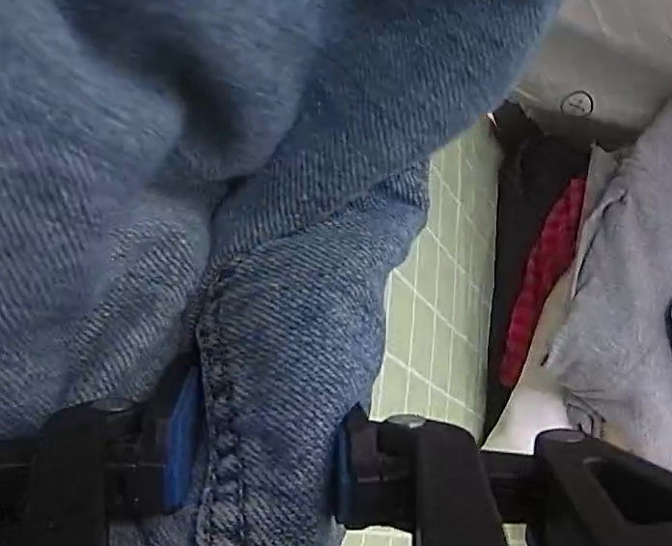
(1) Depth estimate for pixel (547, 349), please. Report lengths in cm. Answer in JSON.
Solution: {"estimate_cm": 45.8}
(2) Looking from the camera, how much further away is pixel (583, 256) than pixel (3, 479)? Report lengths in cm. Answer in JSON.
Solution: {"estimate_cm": 39.8}
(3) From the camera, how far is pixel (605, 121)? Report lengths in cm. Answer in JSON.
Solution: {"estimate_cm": 54.5}
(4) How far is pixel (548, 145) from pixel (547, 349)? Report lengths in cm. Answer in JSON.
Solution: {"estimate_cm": 21.2}
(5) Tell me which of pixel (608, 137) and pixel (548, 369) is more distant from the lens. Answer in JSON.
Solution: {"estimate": "pixel (608, 137)"}
